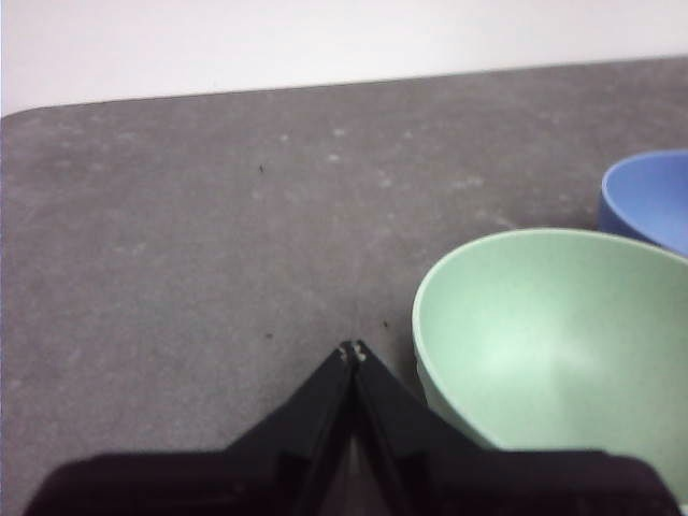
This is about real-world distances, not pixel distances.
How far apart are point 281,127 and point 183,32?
222mm

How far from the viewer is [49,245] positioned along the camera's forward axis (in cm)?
40.4

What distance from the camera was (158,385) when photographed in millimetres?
281

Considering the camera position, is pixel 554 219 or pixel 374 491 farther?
pixel 554 219

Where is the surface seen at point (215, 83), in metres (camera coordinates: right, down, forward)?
(-0.203, -0.260, 0.727)

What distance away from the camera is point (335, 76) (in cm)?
74.6

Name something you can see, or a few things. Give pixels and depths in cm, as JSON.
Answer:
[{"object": "green bowl", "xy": [560, 344], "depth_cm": 26.7}]

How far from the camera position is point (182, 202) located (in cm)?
45.8

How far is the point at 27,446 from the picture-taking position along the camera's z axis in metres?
0.250

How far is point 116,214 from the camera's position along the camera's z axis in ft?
1.458

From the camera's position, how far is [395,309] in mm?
327

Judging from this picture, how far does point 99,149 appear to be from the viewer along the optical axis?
56.9cm

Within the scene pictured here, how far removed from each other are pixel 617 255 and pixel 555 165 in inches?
10.69

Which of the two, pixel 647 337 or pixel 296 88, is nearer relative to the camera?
pixel 647 337

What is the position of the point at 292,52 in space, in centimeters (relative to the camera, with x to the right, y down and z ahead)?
(-8.7, -30.3, 71.8)

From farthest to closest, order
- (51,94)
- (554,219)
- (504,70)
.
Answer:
(504,70) → (51,94) → (554,219)

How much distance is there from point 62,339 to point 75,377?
1.55 inches

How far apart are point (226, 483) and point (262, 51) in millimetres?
743
